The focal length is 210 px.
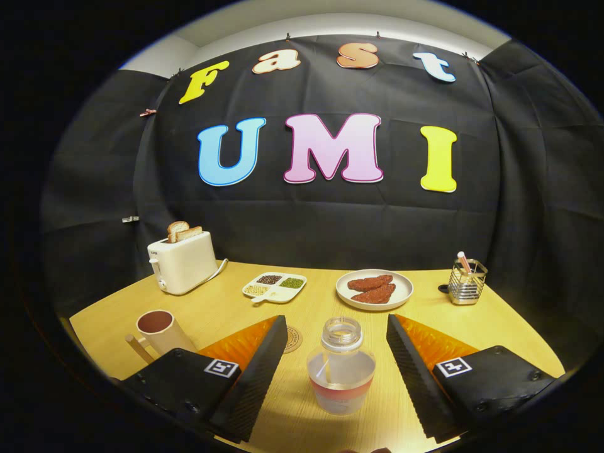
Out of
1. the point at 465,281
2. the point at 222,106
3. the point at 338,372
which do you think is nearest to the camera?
the point at 338,372

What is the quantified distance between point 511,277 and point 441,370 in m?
0.908

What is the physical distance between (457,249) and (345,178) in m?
0.532

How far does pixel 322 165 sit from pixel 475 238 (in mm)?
681

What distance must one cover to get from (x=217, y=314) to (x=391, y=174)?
2.309 ft

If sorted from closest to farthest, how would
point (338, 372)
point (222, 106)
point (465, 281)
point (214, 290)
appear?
point (338, 372), point (465, 281), point (214, 290), point (222, 106)

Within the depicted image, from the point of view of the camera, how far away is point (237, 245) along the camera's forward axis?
0.796 metres

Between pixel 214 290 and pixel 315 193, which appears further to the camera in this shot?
pixel 315 193

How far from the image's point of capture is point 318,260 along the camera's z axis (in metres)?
0.730

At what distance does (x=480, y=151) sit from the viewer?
1.784 ft

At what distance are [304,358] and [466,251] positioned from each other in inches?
29.17

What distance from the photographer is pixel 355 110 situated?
0.627 meters

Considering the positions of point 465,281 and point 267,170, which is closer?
point 465,281

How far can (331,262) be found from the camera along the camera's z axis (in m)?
0.720

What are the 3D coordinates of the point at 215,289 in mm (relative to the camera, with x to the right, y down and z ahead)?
(-268, 207, 556)

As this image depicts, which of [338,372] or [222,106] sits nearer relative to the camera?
[338,372]

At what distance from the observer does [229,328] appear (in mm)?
361

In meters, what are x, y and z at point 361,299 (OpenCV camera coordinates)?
(0.131, 0.194, 0.431)

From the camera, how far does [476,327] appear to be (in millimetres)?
252

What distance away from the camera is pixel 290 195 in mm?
717

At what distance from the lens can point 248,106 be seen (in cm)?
70.7

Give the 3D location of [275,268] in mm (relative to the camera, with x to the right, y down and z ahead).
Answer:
(-98, 167, 711)

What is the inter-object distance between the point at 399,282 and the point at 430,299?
0.102 m
